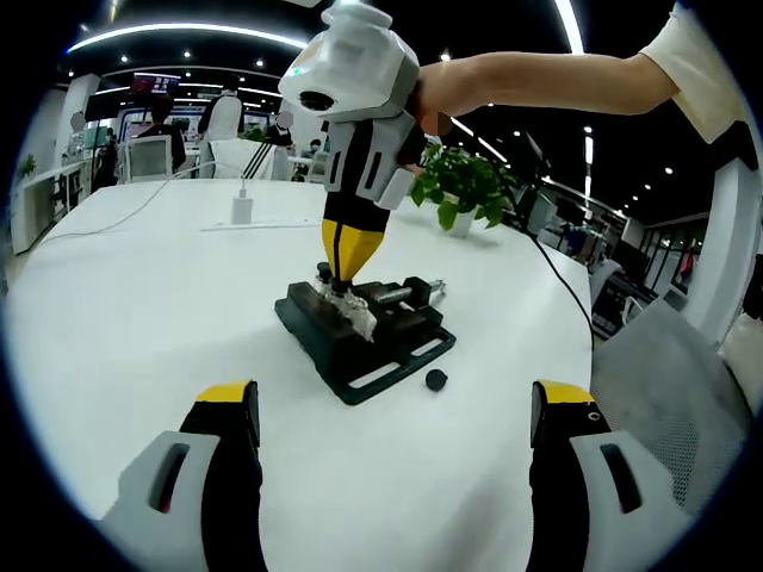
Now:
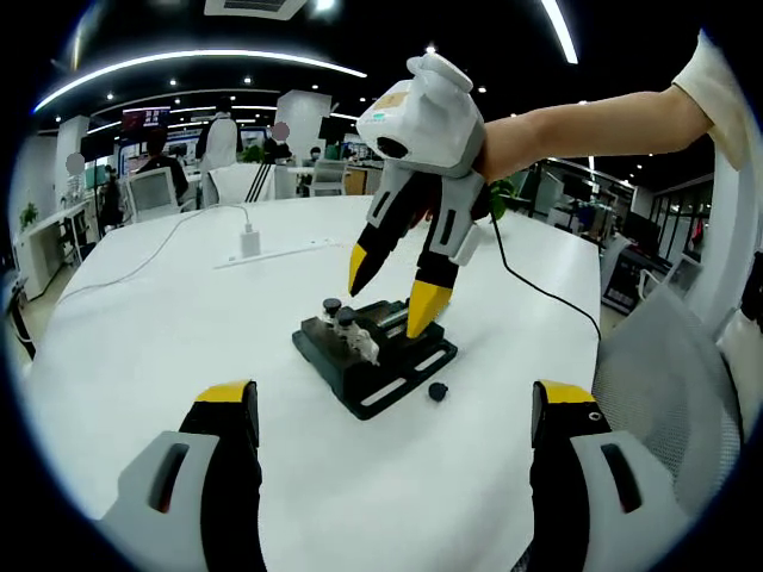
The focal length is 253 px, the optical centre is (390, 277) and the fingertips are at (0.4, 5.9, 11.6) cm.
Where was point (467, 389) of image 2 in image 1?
[465, 379]
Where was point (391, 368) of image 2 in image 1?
[384, 352]
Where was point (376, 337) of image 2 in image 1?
[373, 309]
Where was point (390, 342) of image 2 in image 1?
[388, 319]
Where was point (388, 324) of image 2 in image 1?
[386, 301]
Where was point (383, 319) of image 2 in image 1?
[380, 295]
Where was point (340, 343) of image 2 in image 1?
[332, 311]
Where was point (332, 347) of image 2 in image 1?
[323, 313]
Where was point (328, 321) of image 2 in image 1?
[320, 287]
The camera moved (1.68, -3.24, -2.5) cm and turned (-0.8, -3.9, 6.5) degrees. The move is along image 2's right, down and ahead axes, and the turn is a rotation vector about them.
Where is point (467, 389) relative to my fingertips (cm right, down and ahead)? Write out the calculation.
Match in image 1: (465, 379)
Lens distortion: small
Corrected for the turn = (465, 379) rotated by (0.8, 3.9, -6.5) degrees = (495, 367)
Disparity in x = 495 - 467 = 28 px
Pixels from centre = 495 - 390 = 105 px
Depth = (focal length × move right - pixels from centre × move ahead) / disparity = (253 × 1.68 - 105 × (-2.5)) / 28 = (425.04 - (-262.5)) / 28 = 687.54 / 28 = 24.6 cm
Right of the camera ≈ 8.3 cm
Down from the camera ≈ 12.1 cm
From the fingertips = (right, down, depth) - fingertips = (8.3, 12.1, 24.6) - (0.4, 5.9, 11.6) = (7.9, 6.2, 13.0) cm
Is that point where the fingertips would close? no
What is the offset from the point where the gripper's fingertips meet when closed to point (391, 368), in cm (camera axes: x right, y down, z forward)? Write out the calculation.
Match in image 1: (384, 352)
Lens distortion: too large to triangulate
Estimated depth ≈ 24.2 cm
Right of the camera ≈ 0.1 cm
Down from the camera ≈ 9.2 cm
From the fingertips = (right, down, depth) - fingertips = (0.1, 9.2, 24.2) - (0.4, 5.9, 11.6) = (-0.3, 3.3, 12.6) cm
Is that point where the fingertips would close? no
